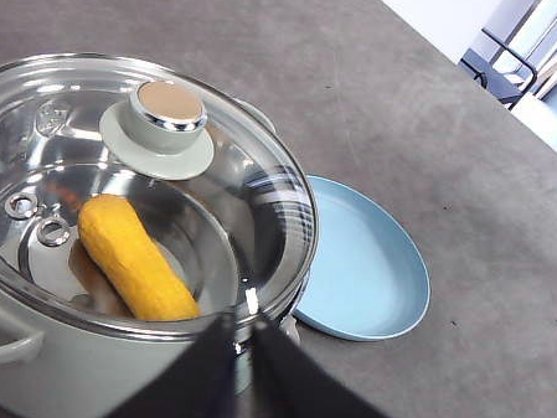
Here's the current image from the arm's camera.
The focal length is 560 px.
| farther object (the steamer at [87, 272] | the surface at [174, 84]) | the steamer at [87, 272] |
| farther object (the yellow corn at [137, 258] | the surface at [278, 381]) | the yellow corn at [137, 258] |
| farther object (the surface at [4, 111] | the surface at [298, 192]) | the surface at [298, 192] |
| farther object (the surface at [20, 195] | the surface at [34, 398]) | the surface at [20, 195] |
